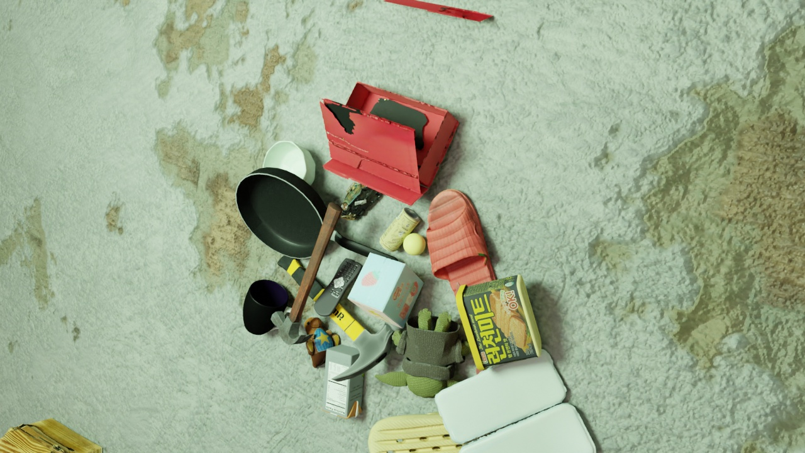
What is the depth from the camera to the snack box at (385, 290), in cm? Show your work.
Edge pixels: (358, 275), (415, 303)
Physical size across the view ≈ 11.1 cm
Apparent size = √((415 - 358)² + (303 - 275)²) = 64 px
Focal length ≈ 580 px
Distance = focal length · physical size / apparent size = 580 · 11.1 / 64 = 100.6 cm
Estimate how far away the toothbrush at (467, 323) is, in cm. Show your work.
Edge pixels: (460, 286), (478, 372)
Physical size across the view ≈ 14.8 cm
Apparent size = √((478 - 460)² + (372 - 286)²) = 88 px
Distance = focal length · physical size / apparent size = 580 · 14.8 / 88 = 97.5 cm
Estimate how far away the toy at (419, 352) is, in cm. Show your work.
Edge pixels: (447, 312), (414, 394)
Physical size across the view ≈ 15.3 cm
Apparent size = √((447 - 414)² + (394 - 312)²) = 88 px
Distance = focal length · physical size / apparent size = 580 · 15.3 / 88 = 100.8 cm
